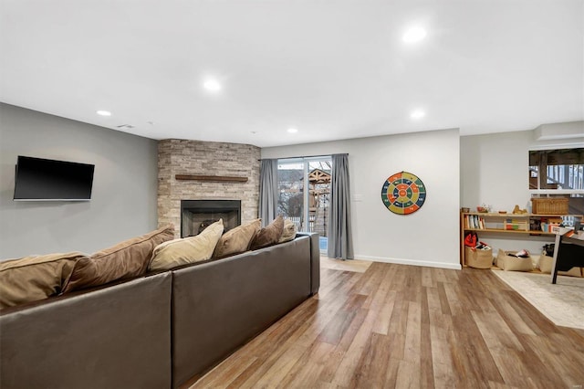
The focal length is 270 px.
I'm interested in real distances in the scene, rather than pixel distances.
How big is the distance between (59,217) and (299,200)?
4.15 m

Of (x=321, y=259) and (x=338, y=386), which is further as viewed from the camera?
(x=321, y=259)

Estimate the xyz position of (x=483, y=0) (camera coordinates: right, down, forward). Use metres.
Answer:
(1.16, -1.18, 1.62)

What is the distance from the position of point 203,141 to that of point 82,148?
6.48 feet

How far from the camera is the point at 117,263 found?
138 centimetres

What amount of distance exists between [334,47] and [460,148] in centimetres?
406

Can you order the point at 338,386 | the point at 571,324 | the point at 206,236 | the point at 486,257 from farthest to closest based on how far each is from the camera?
the point at 486,257, the point at 571,324, the point at 206,236, the point at 338,386

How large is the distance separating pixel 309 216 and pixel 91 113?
4.17 meters

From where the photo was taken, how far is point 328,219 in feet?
17.8

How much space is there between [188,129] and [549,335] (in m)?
5.15

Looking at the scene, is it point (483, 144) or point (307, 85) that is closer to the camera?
point (307, 85)

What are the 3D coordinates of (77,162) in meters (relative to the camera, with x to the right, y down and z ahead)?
(-3.33, -0.49, 4.12)

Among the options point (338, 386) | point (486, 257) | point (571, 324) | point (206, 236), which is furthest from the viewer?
point (486, 257)

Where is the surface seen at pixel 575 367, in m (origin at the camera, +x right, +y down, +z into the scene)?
(1.92, 1.17, 1.81)

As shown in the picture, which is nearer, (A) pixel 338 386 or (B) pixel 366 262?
(A) pixel 338 386

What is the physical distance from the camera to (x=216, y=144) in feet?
18.1

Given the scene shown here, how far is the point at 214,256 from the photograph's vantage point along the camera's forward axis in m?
2.02

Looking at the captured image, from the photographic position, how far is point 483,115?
3.80 m

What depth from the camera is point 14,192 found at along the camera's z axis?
3.49m

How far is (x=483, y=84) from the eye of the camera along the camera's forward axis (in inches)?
110

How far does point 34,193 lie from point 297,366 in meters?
4.12

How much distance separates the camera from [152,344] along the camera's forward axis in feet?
4.60

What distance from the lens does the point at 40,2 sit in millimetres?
1653
